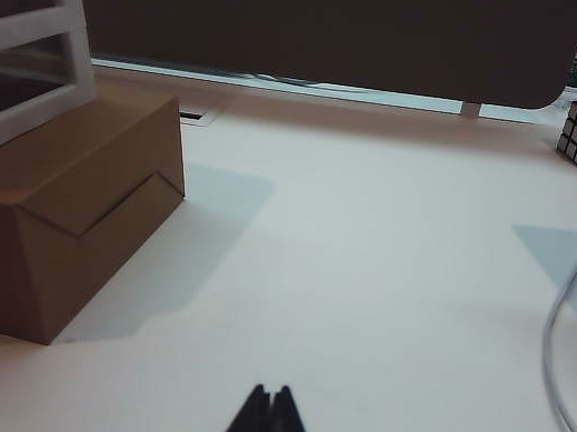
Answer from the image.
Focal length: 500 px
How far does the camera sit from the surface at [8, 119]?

about 30.1 cm

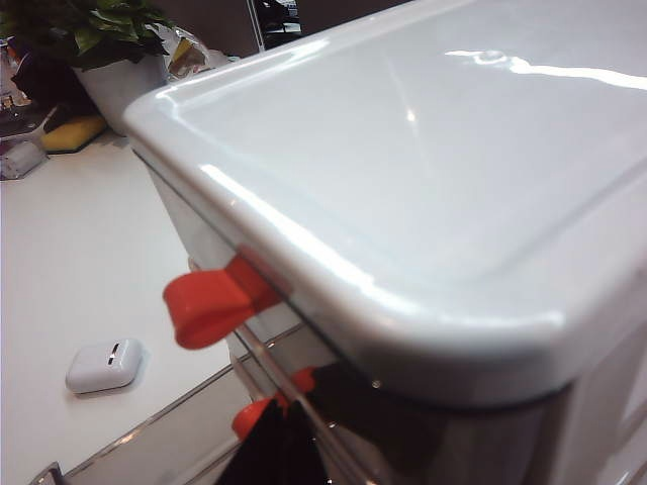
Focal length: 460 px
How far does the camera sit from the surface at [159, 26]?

about 80.9 cm

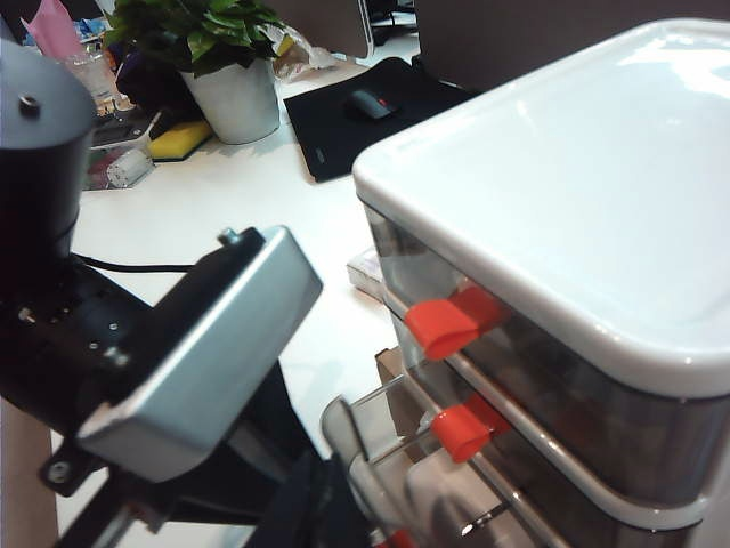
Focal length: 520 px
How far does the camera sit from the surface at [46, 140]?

about 16.3 cm

